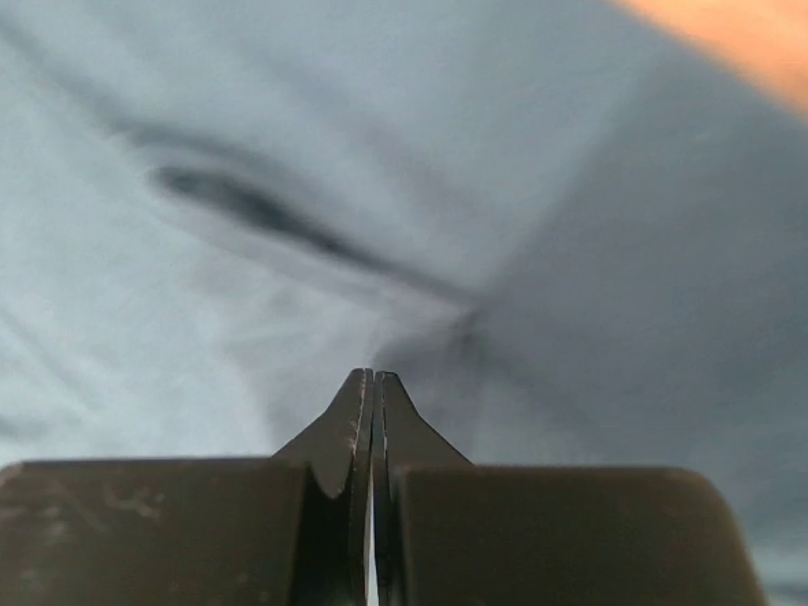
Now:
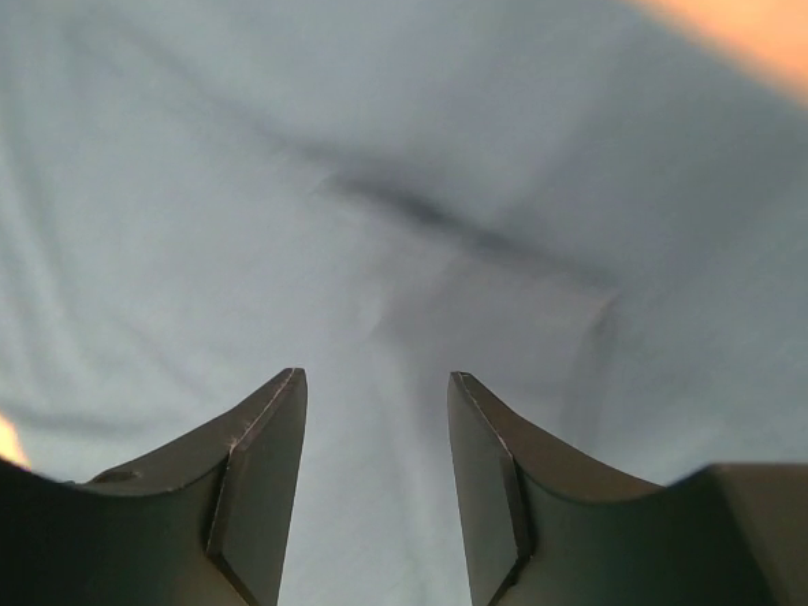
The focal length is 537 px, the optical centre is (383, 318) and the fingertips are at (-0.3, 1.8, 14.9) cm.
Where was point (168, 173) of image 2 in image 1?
[36, 158]
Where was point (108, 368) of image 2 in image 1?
[6, 367]
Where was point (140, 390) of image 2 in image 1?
[36, 390]
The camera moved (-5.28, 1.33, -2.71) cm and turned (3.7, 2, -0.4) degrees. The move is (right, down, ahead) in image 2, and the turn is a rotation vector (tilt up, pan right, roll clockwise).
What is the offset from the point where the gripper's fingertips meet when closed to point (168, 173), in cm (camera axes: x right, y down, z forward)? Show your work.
In image 1: (36, 158)
Lens distortion: small
Corrected for the turn = (36, 158) rotated by (-3.7, -2, 0.4) degrees = (16, 189)
Shift in x = 16 - 168 = -152 px
Pixels from centre = 16 - 383 = -367 px
Depth = (focal length · move right - pixels from centre · move ahead) / shift = (537 · (-5.28) - (-367) · (-2.71)) / (-152) = (-2835.36 - 994.57) / (-152) = -3829.93 / (-152) = 25.2 cm
Right of the camera = (x - centre x) · depth / focal length = (168 - 383) · 25.2 / 537 = -10.1 cm
Down from the camera = (y - centre y) · depth / focal length = (173 - 318) · 25.2 / 537 = -6.8 cm
Offset = (right, down, depth) - fingertips = (-10.1, -6.8, 25.2) - (-0.3, 1.8, 14.9) = (-9.8, -8.6, 10.3) cm
Would the fingertips close on that exact spot? no
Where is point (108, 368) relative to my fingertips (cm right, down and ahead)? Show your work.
In image 1: (6, 367)
Lens distortion: small
Corrected for the turn = (6, 367) rotated by (-3.7, -2, 0.4) degrees = (-26, 401)
Shift in x = -26 - 108 = -134 px
Pixels from centre = -26 - 383 = -409 px
Depth = (focal length · move right - pixels from centre · move ahead) / shift = (537 · (-5.28) - (-409) · (-2.71)) / (-134) = (-2835.36 - 1108.39) / (-134) = -3943.75 / (-134) = 29.4 cm
Right of the camera = (x - centre x) · depth / focal length = (108 - 383) · 29.4 / 537 = -15.1 cm
Down from the camera = (y - centre y) · depth / focal length = (368 - 318) · 29.4 / 537 = 2.7 cm
Offset = (right, down, depth) - fingertips = (-15.1, 2.7, 29.4) - (-0.3, 1.8, 14.9) = (-14.8, 0.9, 14.5) cm
Would the fingertips close on that exact spot? no
